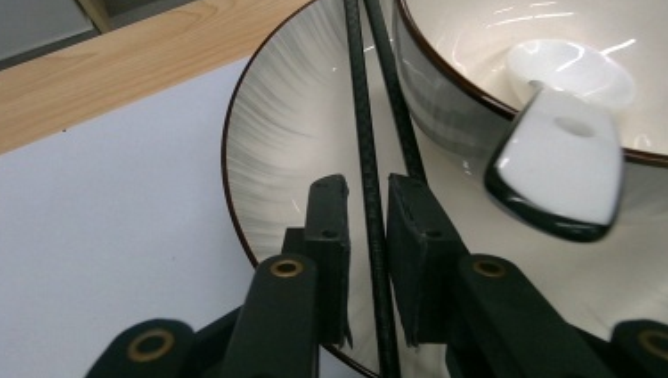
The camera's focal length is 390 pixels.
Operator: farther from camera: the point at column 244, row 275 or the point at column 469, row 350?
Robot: the point at column 244, row 275
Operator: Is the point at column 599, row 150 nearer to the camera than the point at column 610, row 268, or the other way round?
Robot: the point at column 599, row 150
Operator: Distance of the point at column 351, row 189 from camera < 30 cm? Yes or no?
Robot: yes
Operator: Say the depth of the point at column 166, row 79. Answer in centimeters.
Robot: 22.2 cm
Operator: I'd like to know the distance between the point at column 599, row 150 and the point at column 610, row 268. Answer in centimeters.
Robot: 8.8 cm
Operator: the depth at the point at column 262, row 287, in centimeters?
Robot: 6.3 cm
